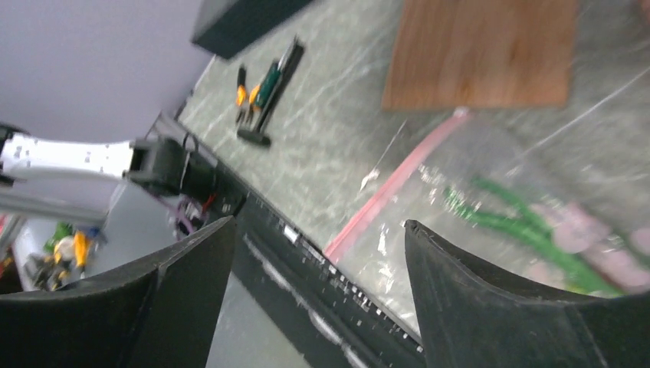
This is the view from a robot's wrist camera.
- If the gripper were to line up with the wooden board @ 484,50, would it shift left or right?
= right
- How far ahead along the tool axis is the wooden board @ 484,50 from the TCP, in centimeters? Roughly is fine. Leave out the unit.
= 32
